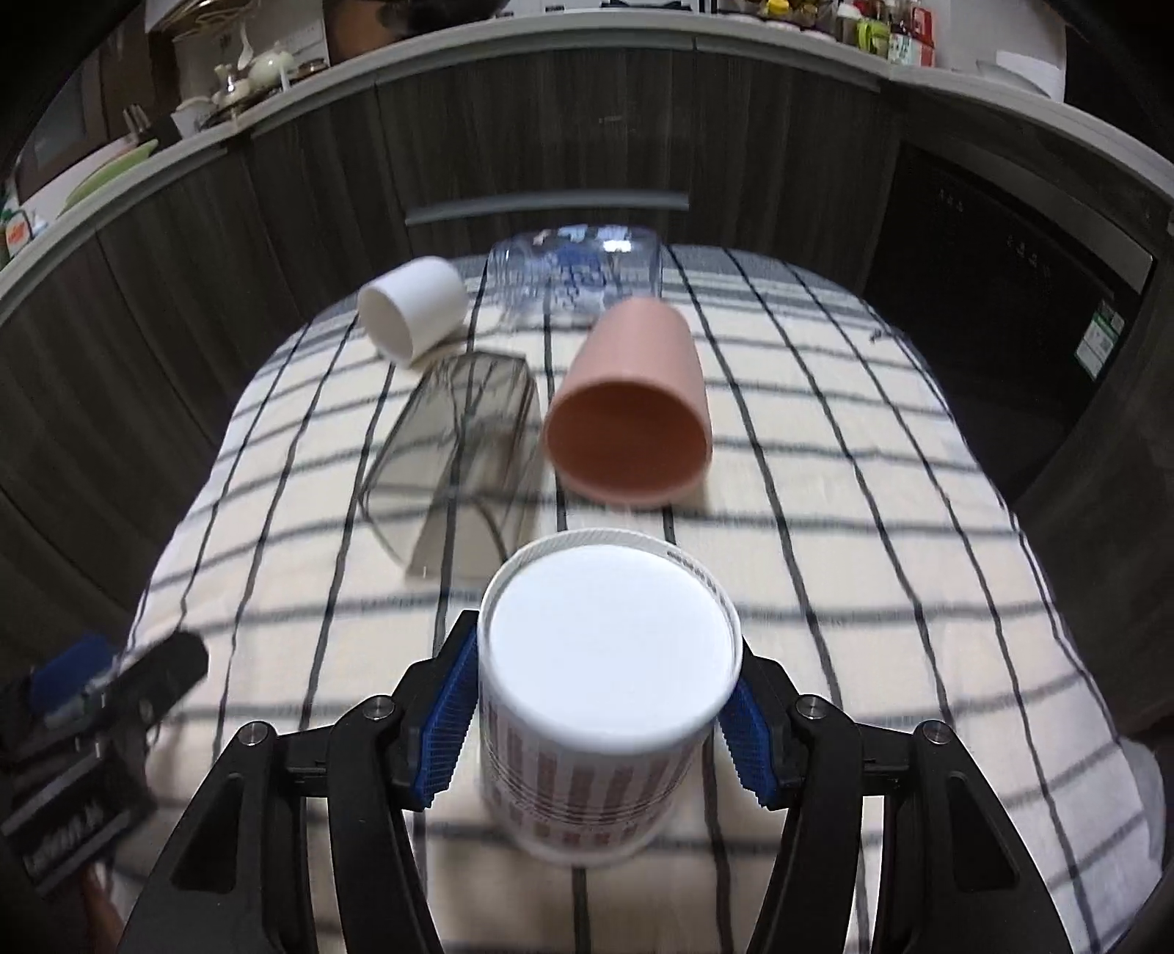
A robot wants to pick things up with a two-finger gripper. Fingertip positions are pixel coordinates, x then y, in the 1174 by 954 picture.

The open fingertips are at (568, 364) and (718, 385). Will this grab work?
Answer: Yes

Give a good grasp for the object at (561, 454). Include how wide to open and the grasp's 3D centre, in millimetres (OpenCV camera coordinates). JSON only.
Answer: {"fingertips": [[564, 366], [720, 387]], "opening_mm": 81, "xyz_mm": [24, -66, 222]}

